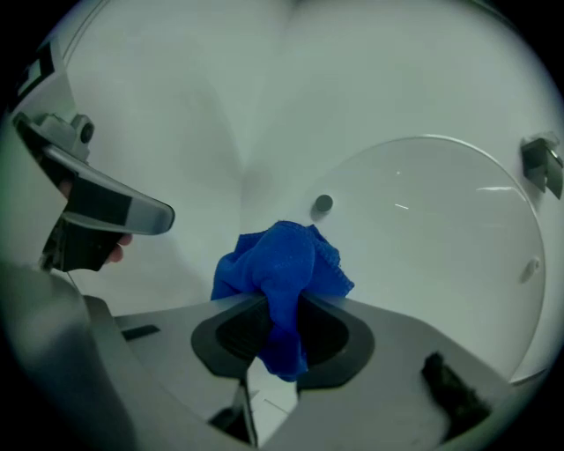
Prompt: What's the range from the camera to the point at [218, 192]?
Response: 18.9 inches

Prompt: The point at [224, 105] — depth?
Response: 14.7 inches

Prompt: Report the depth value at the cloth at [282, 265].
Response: 3.8 inches

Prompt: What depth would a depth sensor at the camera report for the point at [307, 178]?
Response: 15.8 inches

